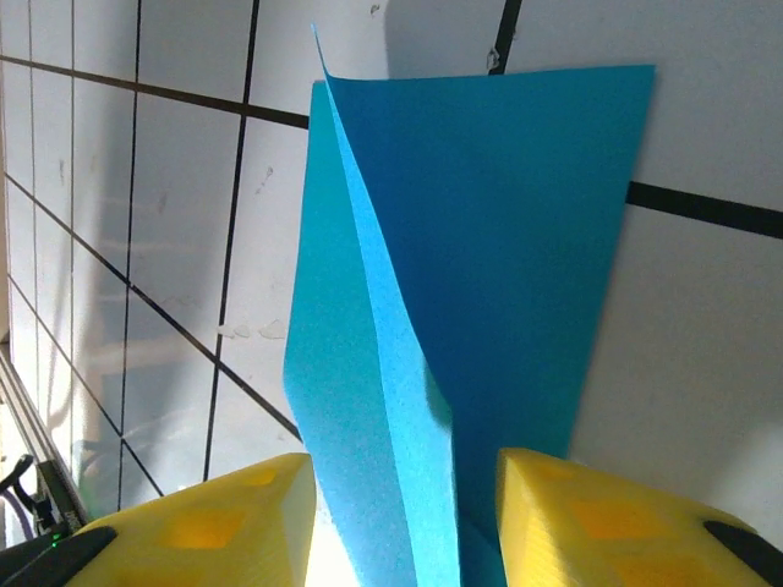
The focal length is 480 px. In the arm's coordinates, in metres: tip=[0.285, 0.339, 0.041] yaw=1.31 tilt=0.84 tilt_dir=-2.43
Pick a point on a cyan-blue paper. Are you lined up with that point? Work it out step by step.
Cyan-blue paper: at (466, 196)
Where the gripper would land if lowered vertically: (476, 443)
Error right in the image ~ -0.001 m
Error up in the image ~ 0.057 m
Image right, in the arm's axes = (cos(yaw), sin(yaw)) = (cos(1.31), sin(1.31)) = (0.258, 0.966)
Image up, in the arm's axes = (-sin(yaw), cos(yaw)) = (-0.966, 0.258)
Move = error right * image right + error up * image up = -0.001 * (0.258, 0.966) + 0.057 * (-0.966, 0.258) = (-0.055, 0.014) m
New position = tip + move = (0.285, 0.339) + (-0.055, 0.014) = (0.230, 0.353) m
Distance to move = sqrt((-0.055)**2 + 0.014**2) = 0.057 m
Lined up (within 0.02 m)? 0.057 >= 0.02, so no
